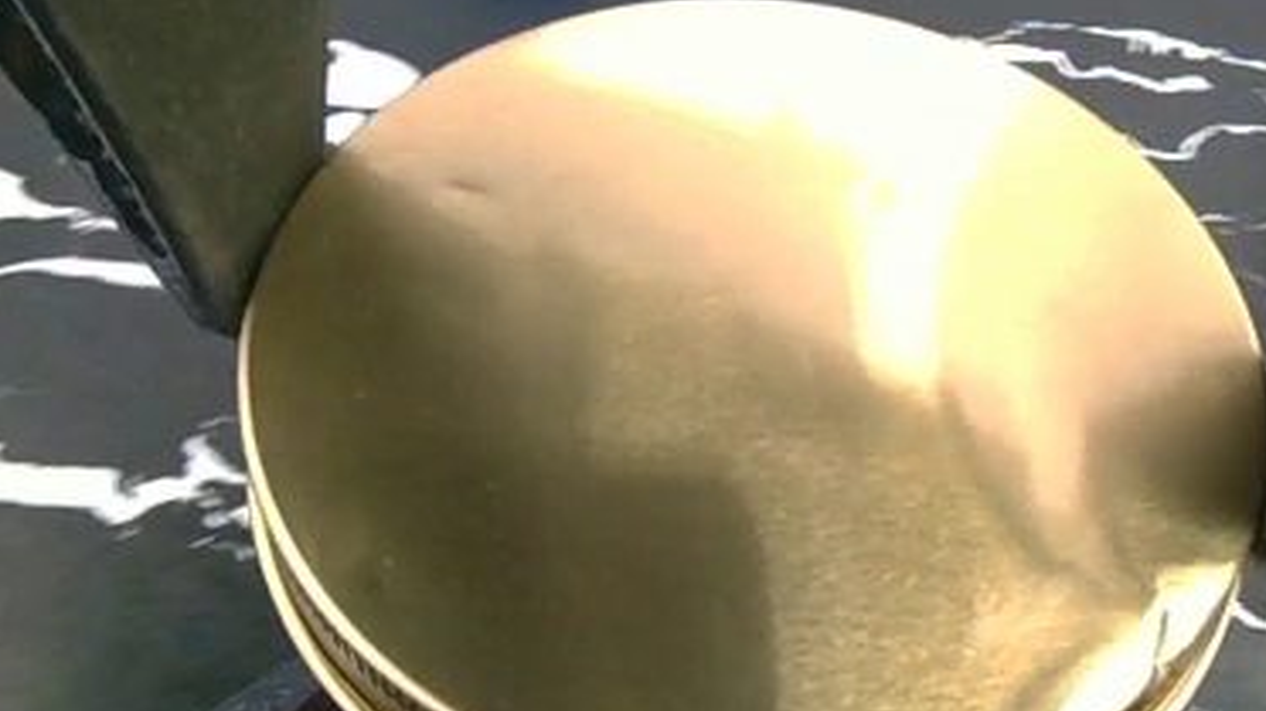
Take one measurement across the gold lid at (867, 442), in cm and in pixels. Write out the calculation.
Actual span ≈ 7.6 cm
Endpoints: (246, 442), (1264, 442)
Apparent span = 1264 - 246 = 1018 px
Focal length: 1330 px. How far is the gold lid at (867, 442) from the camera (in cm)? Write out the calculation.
Depth = focal length * actual span / apparent span = 1330 * 7.6 / 1018 = 9.9 cm
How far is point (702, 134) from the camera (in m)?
0.12
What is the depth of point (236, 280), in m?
0.10
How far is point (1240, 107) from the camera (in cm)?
22.2
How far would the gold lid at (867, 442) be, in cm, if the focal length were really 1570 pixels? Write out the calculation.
Depth = focal length * actual span / apparent span = 1570 * 7.6 / 1018 = 11.7 cm
